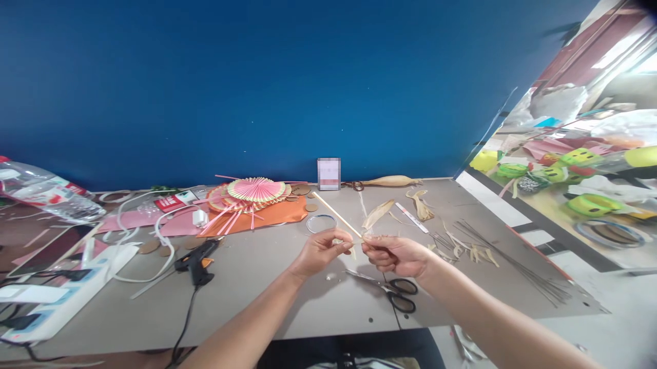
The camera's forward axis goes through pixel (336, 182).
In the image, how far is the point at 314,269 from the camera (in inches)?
10.44

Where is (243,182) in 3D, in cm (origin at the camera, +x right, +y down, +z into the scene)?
(-29.9, -0.1, 53.3)

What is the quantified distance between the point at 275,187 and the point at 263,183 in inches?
1.67

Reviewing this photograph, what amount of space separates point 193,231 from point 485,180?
3.013 feet

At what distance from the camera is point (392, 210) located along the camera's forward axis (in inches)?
20.27

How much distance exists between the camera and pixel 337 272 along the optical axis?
1.203 feet

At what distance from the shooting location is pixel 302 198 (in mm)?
565

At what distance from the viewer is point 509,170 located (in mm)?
531

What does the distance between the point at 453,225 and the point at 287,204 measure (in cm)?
49.7

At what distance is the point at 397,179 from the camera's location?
23.46 inches

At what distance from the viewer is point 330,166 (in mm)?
566

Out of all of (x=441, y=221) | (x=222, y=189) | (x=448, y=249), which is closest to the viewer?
(x=448, y=249)

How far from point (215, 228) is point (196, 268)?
137 mm

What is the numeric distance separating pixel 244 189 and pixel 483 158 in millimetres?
781

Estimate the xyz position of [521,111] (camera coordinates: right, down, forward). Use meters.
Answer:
(2.275, -1.159, 2.046)

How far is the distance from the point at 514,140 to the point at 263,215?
994mm

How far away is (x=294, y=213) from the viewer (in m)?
0.50

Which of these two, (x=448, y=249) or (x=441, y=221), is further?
(x=441, y=221)

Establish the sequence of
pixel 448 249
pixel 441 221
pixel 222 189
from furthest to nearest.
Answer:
1. pixel 222 189
2. pixel 441 221
3. pixel 448 249

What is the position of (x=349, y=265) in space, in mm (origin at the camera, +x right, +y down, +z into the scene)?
(29, 253, 380)

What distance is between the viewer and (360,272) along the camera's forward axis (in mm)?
365

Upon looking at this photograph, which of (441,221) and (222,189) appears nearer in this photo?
(441,221)
